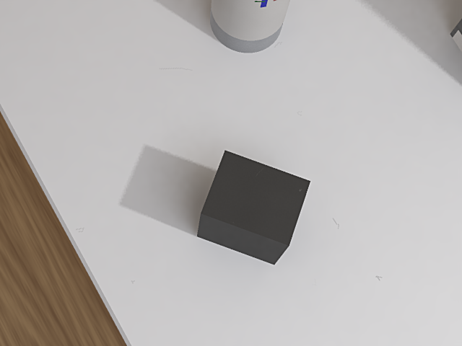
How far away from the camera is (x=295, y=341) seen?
357 millimetres

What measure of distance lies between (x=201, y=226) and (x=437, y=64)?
0.18 metres

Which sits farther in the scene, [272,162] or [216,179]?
[272,162]

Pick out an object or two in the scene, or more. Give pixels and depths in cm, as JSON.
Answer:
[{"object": "block", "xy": [252, 207], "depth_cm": 32.7}]

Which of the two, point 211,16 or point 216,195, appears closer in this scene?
point 216,195

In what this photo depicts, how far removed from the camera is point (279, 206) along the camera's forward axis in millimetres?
329

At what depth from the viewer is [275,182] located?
33.2 centimetres

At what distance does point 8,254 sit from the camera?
96.0cm

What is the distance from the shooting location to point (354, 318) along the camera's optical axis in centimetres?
36.3

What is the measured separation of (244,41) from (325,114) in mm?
64

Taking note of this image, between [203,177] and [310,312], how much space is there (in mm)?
93

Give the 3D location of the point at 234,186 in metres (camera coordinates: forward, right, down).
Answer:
(0.330, 0.002, 0.006)

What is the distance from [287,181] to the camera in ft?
1.09

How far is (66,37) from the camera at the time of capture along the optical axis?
1.317ft

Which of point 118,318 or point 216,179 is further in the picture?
point 118,318

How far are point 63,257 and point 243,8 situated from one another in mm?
682

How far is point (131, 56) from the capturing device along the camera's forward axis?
40.1 centimetres

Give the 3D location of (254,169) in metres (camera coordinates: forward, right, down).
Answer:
(0.334, 0.011, -0.002)
